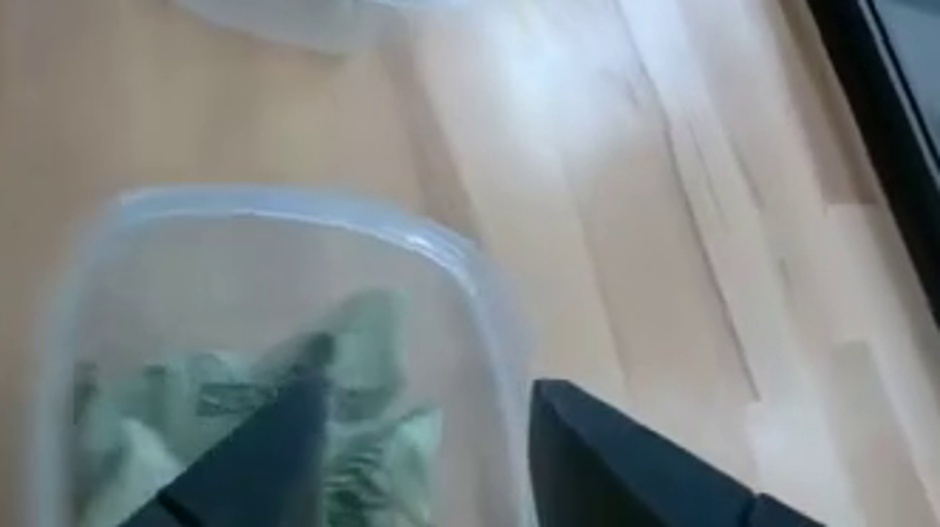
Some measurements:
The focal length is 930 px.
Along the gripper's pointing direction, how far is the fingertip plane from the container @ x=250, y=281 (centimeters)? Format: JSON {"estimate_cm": 6.6}
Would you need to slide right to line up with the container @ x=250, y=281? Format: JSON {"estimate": false}
